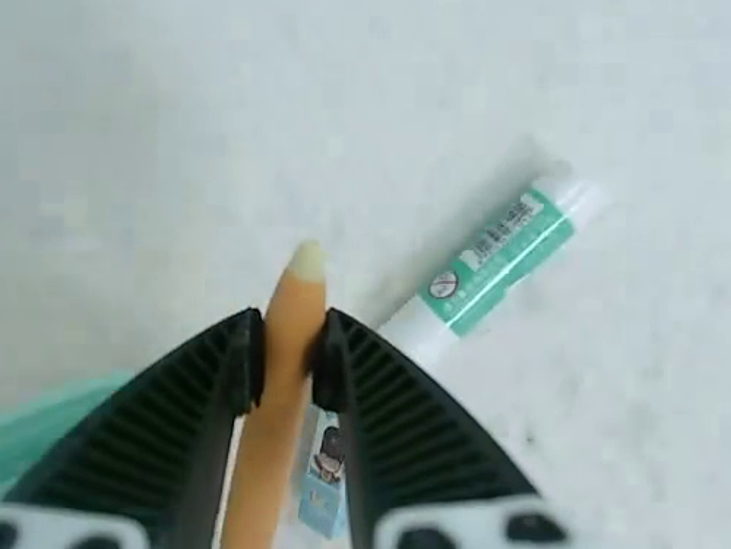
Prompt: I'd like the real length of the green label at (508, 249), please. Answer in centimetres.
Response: About 5.1 centimetres, I think.

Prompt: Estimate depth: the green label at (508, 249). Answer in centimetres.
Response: I'd estimate 21.5 centimetres.

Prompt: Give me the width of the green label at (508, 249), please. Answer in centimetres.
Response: Around 1.9 centimetres across.

